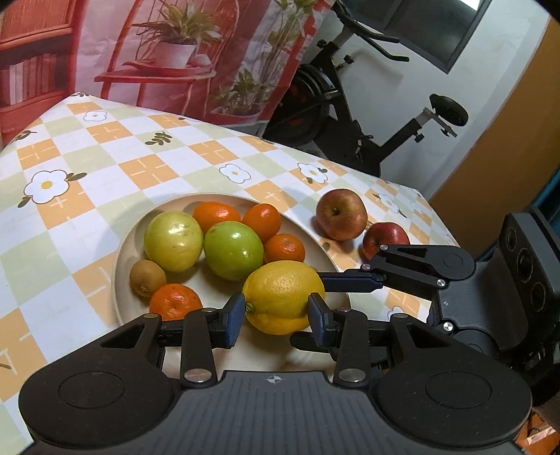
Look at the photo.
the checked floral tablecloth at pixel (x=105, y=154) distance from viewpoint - 254 millimeters
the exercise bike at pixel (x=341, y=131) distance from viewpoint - 1233 millimeters
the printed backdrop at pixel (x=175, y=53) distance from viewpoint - 596 millimeters
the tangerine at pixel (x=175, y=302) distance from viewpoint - 149 millimeters
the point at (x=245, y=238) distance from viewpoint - 193 millimeters
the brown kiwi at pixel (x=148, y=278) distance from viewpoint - 158 millimeters
